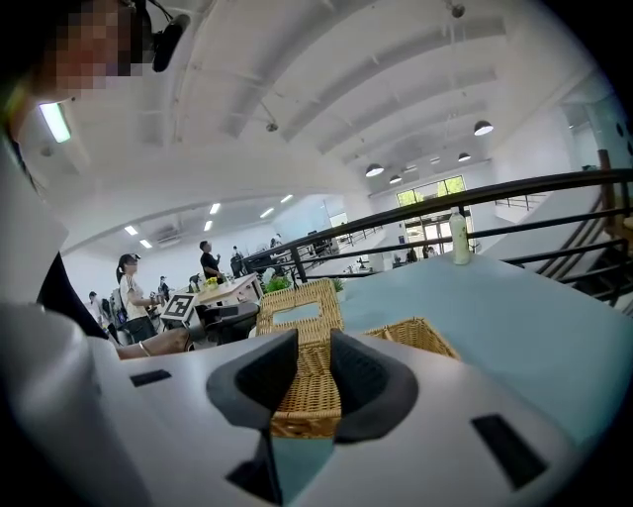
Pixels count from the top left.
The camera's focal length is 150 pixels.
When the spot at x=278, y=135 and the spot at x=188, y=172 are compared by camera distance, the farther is the spot at x=278, y=135.
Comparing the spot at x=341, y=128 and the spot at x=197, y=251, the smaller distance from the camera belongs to the spot at x=341, y=128.
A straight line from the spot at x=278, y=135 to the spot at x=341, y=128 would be 1.8 meters long.
